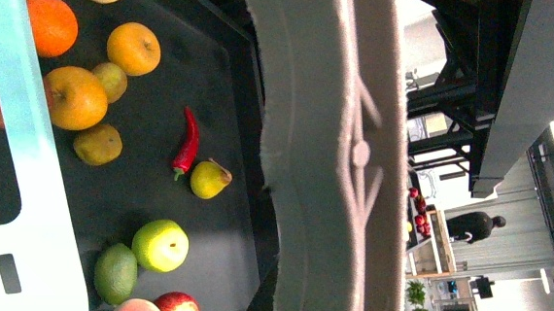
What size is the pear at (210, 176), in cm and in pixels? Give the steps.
True span ≈ 7.3 cm
Edge pixels: (194, 193), (221, 166)
Span in pixels = sqrt((221 - 194)^2 + (193 - 166)^2) = 38 px
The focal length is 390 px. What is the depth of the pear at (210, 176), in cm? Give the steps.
Distance = focal length * true span / span in pixels = 390 * 7.3 / 38 = 74.9 cm
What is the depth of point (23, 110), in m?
0.196
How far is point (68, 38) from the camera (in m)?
0.496
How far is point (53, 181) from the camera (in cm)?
20.5
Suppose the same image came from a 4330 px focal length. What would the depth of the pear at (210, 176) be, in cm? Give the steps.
Distance = focal length * true span / span in pixels = 4330 * 7.3 / 38 = 831.8 cm
